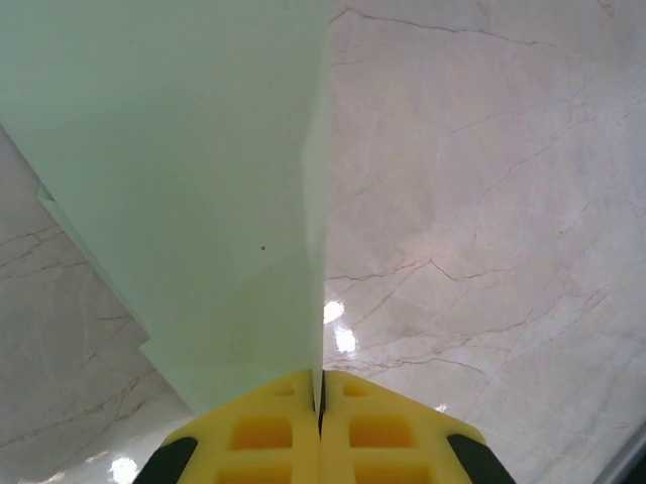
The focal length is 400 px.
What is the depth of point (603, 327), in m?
0.20
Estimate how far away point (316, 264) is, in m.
0.12
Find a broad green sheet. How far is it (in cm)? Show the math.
Location: (167, 120)
Edges: (46, 205), (324, 205)
Span in the image = 324 - 46 = 278 px
Actual span ≈ 7.1 cm
Depth = focal length · actual span / span in the image = 400 · 7.1 / 278 = 10.2 cm
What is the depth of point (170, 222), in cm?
9.9
